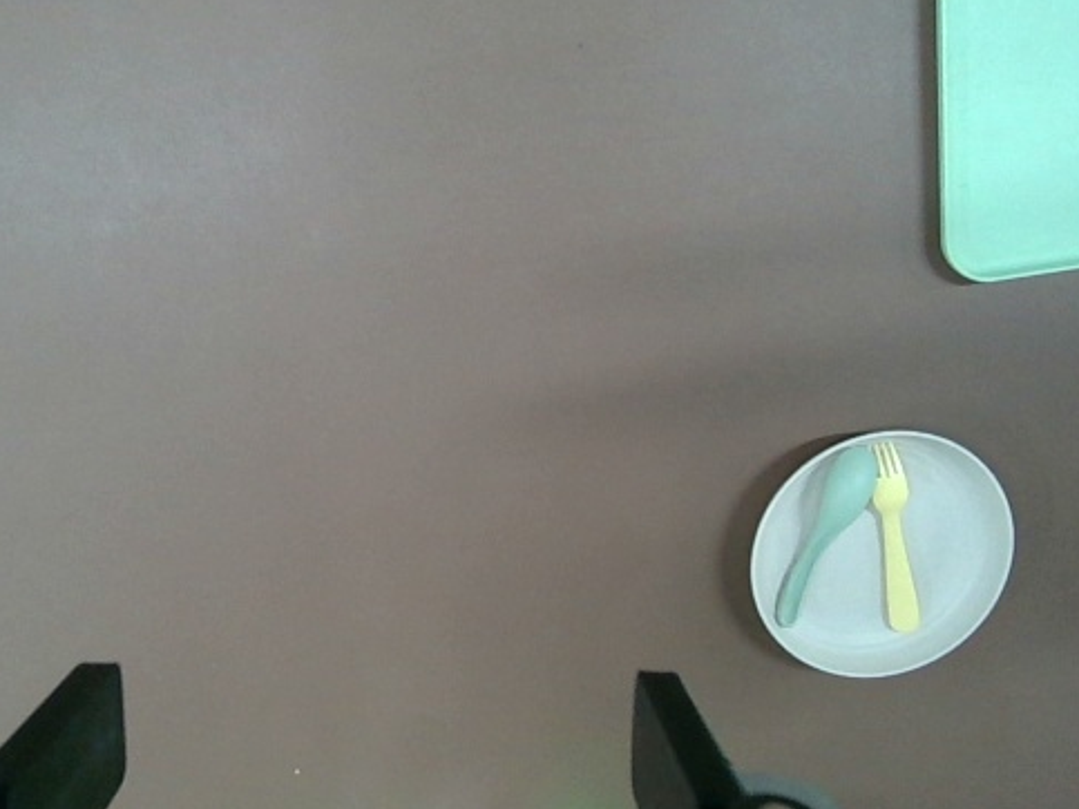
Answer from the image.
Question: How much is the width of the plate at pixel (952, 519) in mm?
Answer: 198 millimetres

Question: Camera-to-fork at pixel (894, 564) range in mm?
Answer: 664 millimetres

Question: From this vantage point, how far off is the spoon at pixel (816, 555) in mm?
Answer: 657 millimetres

